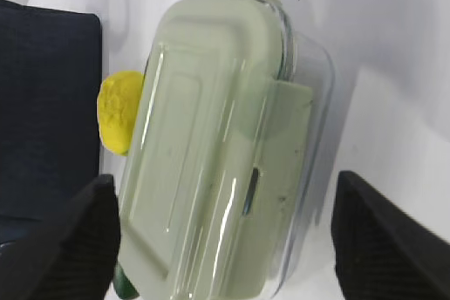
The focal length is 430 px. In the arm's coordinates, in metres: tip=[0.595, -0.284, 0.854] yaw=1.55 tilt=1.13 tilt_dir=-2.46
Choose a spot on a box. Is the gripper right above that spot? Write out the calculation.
Box: at (216, 172)
Where the gripper would land: (384, 216)
Error right in the image ≈ -0.031 m
Error up in the image ≈ 0.016 m
Image right, in the arm's axes = (cos(yaw), sin(yaw)) = (cos(1.55), sin(1.55)) = (0.021, 1.000)
Image up, in the arm's axes = (-sin(yaw), cos(yaw)) = (-1.000, 0.021)
Move = error right × image right + error up × image up = -0.031 × (0.021, 1.000) + 0.016 × (-1.000, 0.021) = (-0.017, -0.031) m
New position = tip + move = (0.595, -0.284) + (-0.017, -0.031) = (0.578, -0.315) m
Length of the move = √((-0.017)² + (-0.031)²) = 0.035 m
Lined up (within 0.02 m)? 0.035 ≥ 0.02, so no
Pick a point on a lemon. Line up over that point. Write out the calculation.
Lemon: at (120, 111)
Where the gripper would land: (384, 216)
Error right in the image ≈ -0.177 m
Error up in the image ≈ 0.087 m
Image right, in the arm's axes = (cos(yaw), sin(yaw)) = (cos(1.55), sin(1.55)) = (0.021, 1.000)
Image up, in the arm's axes = (-sin(yaw), cos(yaw)) = (-1.000, 0.021)
Move = error right × image right + error up × image up = -0.177 × (0.021, 1.000) + 0.087 × (-1.000, 0.021) = (-0.091, -0.175) m
New position = tip + move = (0.595, -0.284) + (-0.091, -0.175) = (0.504, -0.459) m
Length of the move = √((-0.091)² + (-0.175)²) = 0.197 m
Lined up before moving (within 0.02 m)? 0.197 ≥ 0.02, so no
